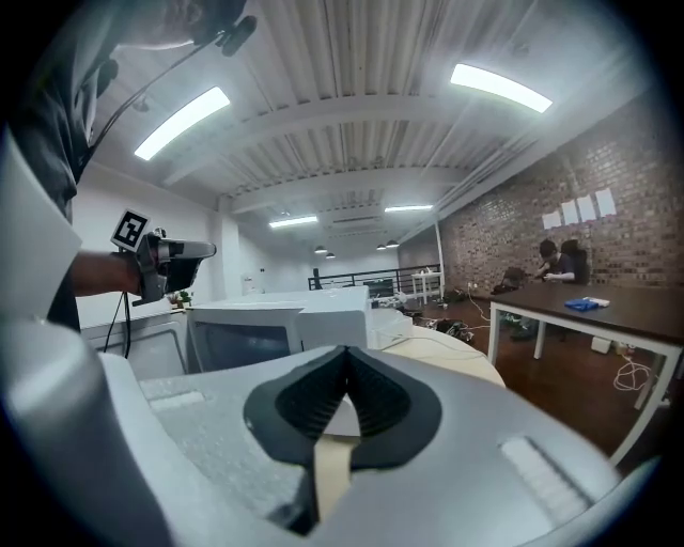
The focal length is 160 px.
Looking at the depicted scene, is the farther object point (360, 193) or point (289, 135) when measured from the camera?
point (360, 193)

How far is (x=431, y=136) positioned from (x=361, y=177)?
1.376 meters

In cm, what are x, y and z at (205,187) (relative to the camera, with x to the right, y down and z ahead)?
(-268.7, -159.1, 230.4)

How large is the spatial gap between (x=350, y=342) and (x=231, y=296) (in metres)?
3.537

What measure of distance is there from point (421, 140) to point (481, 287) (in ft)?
10.495

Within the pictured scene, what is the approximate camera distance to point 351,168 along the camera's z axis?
8.771ft

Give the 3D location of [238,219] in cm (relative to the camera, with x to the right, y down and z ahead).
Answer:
(-256.9, -122.3, 334.9)

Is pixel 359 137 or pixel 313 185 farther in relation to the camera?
pixel 313 185

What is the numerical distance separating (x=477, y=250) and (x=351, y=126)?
3.481 metres

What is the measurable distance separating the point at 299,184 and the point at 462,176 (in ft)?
10.825

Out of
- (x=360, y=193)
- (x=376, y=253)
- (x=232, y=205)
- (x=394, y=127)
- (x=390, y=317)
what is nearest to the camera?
(x=390, y=317)

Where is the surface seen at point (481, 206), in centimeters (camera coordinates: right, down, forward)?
(283.1, -134.9, 269.3)

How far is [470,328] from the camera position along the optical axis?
76.04 inches

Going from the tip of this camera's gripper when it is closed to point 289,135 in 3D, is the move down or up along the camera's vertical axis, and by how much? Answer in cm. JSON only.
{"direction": "up", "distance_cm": 186.8}

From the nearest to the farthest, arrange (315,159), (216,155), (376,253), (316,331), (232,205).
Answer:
(316,331), (216,155), (315,159), (232,205), (376,253)

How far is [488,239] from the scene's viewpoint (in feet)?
8.687

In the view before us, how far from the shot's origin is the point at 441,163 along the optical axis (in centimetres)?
254.6

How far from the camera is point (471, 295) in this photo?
3.333 meters

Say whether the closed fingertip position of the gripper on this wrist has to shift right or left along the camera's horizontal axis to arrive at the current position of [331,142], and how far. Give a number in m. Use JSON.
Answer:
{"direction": "left", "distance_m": 0.209}

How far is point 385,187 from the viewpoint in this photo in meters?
2.840

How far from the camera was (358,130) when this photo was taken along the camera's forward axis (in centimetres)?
179.8

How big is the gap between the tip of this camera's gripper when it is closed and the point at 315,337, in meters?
0.117

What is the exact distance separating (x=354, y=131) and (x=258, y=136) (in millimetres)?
1248

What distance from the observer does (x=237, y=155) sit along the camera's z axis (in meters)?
1.843

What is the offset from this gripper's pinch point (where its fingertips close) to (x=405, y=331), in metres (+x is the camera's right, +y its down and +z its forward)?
(0.246, 0.195, 0.507)

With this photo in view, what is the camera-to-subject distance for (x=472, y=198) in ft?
9.367

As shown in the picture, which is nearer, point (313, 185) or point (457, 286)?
point (313, 185)
